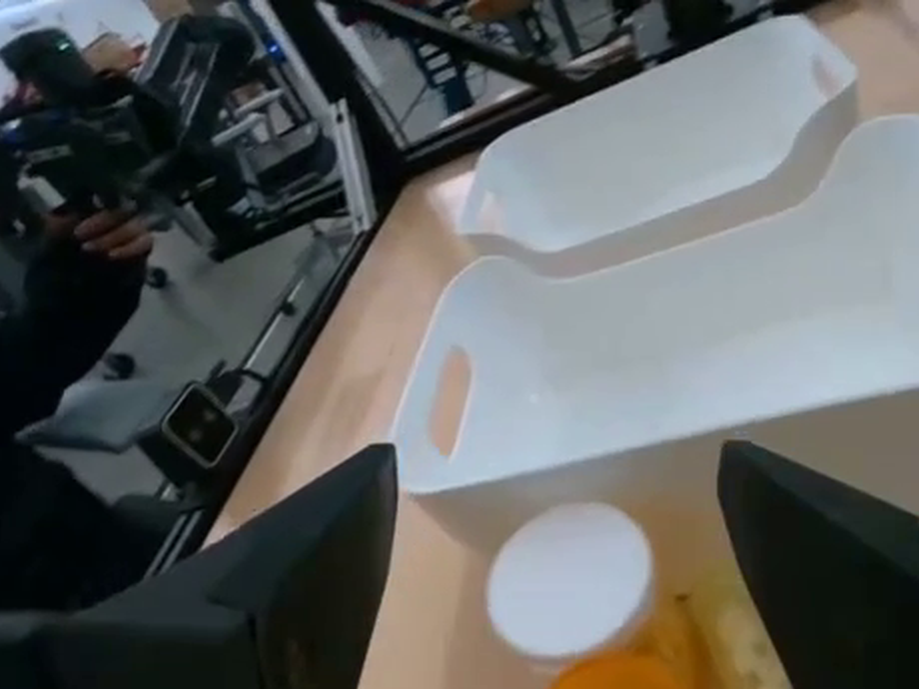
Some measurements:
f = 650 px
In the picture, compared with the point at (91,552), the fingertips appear higher.
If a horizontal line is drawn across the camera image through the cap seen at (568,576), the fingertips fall above it.
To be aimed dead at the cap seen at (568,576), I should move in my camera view down.
